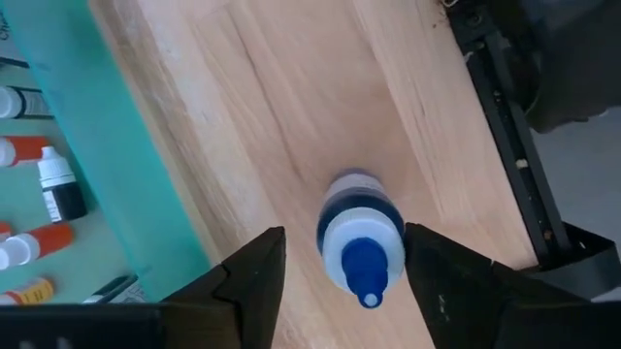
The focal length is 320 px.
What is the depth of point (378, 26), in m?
0.18
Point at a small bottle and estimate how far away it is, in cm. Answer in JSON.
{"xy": [31, 245], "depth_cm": 18.8}
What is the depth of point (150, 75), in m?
0.20
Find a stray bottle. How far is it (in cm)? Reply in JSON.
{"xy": [35, 292], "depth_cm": 21.5}
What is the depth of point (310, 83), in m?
0.19
